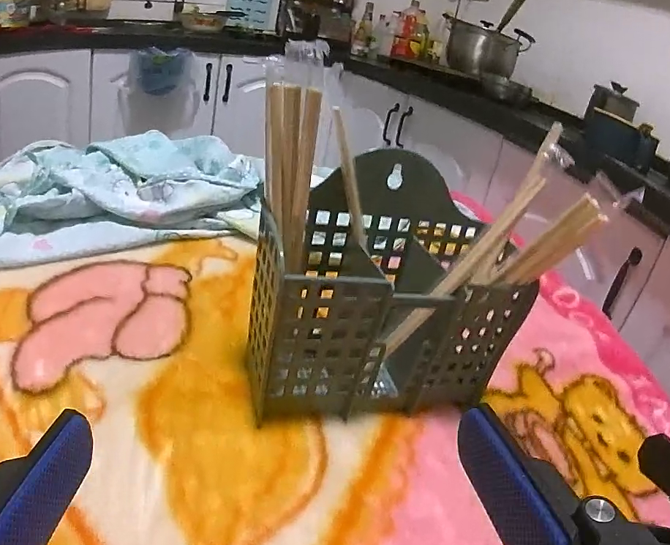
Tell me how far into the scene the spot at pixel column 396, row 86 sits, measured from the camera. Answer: Around 114.5 cm.
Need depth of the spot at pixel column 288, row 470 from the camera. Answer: 24.4 cm from the camera.
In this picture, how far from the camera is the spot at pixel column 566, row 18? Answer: Depth: 117.1 cm.
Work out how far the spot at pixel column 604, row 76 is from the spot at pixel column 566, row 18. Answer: About 26.5 cm, straight-line.
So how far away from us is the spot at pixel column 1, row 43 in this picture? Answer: Approximately 97.0 cm.
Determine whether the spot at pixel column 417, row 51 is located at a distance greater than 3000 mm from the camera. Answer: no
